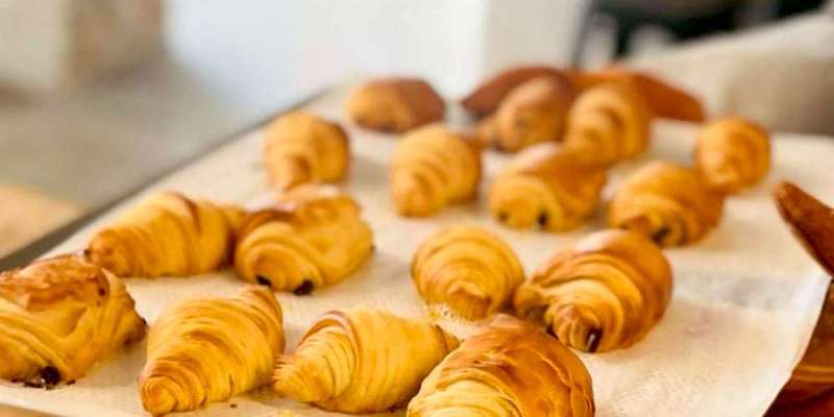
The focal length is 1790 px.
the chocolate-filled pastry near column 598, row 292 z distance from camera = 106 centimetres
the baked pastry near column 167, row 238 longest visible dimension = 10 centimetres
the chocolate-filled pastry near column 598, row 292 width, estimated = 7 centimetres
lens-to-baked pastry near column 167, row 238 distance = 110 centimetres
